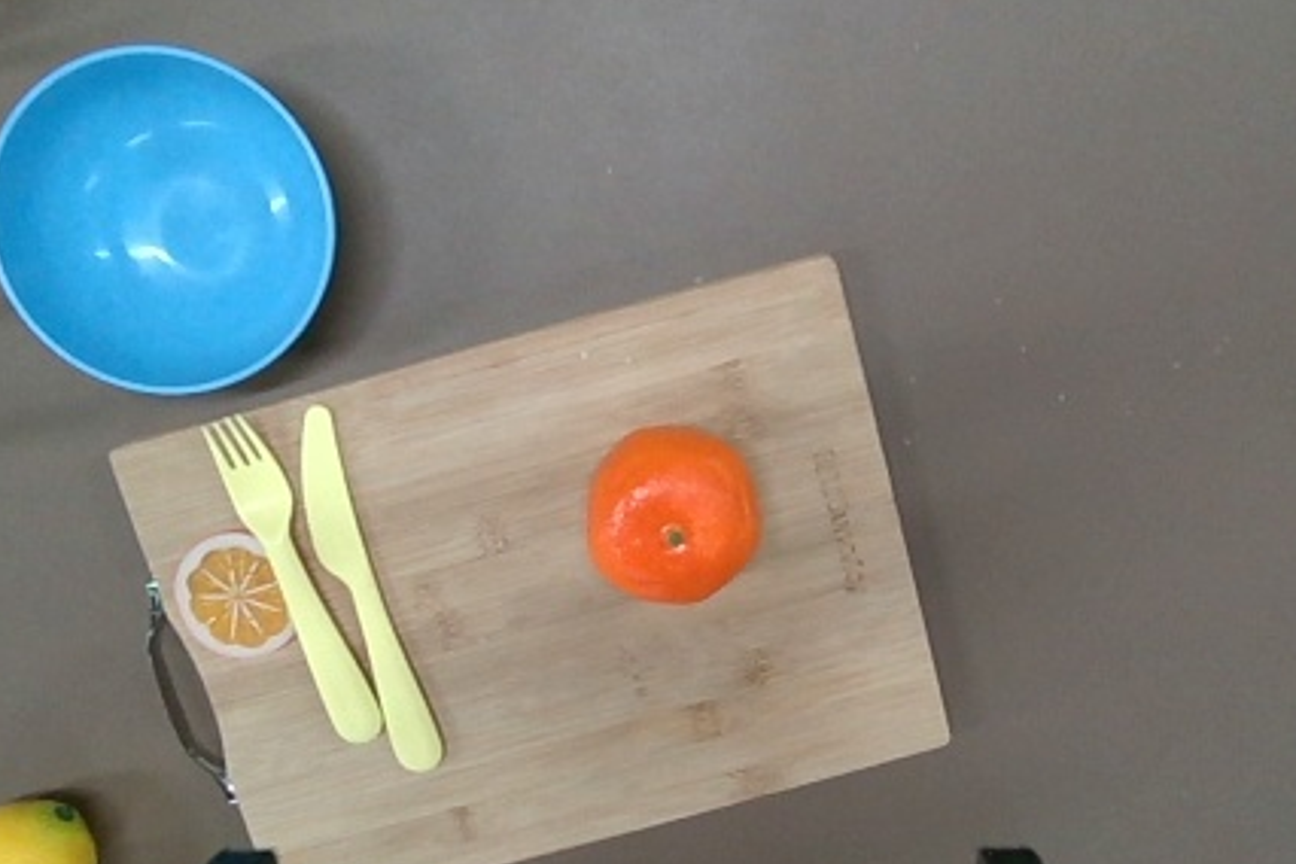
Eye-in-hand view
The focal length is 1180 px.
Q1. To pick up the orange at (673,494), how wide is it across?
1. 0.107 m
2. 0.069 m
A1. 2

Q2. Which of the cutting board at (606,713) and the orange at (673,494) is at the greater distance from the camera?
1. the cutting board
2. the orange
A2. 1

